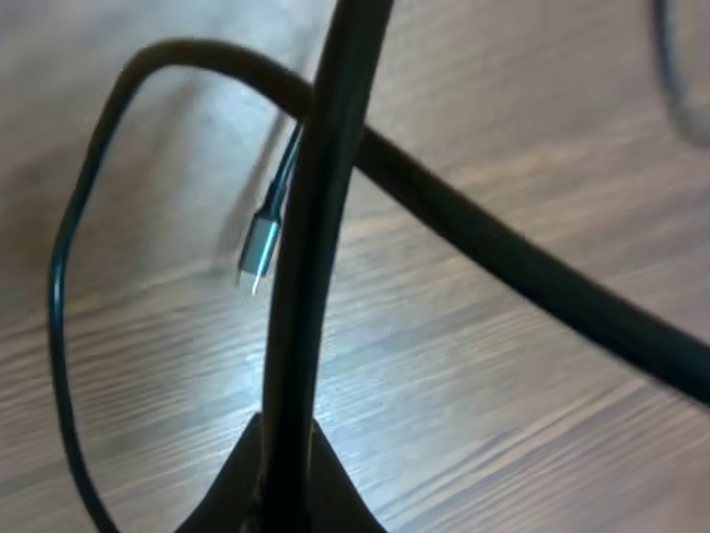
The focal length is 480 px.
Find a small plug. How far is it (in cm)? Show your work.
Pixel: (266, 224)
Opposite edges: (249, 276), (270, 213)
Size in pixels = √((270 - 249)² + (276 - 213)²) = 66 px
Actual size ≈ 3.2 cm
Distance = focal length × actual size / size in pixels = 480 × 3.2 / 66 = 23.3 cm
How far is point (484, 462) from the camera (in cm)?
29.3
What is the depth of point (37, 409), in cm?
22.5
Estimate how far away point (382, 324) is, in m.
0.251
